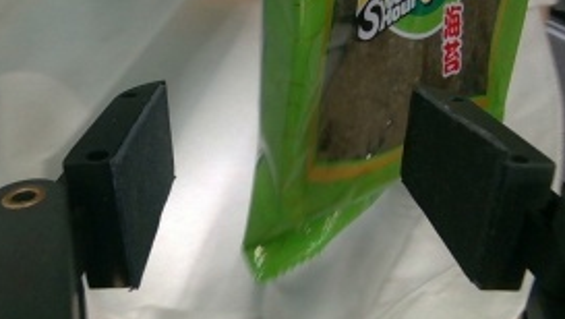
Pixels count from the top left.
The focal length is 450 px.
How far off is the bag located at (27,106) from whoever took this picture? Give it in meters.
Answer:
0.155 m
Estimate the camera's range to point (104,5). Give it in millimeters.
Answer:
156 mm
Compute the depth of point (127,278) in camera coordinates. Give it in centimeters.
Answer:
8.2 cm
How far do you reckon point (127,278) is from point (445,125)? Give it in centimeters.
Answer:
6.8 cm
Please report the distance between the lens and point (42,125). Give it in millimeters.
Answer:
167 mm
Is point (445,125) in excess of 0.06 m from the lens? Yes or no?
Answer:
yes
